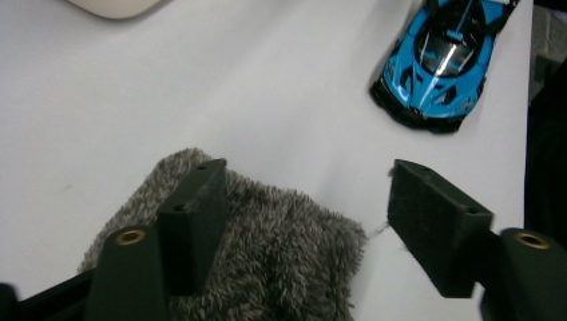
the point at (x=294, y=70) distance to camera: 8.8 in
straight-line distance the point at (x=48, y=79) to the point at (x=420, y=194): 9.8 in
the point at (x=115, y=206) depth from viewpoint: 6.5 in
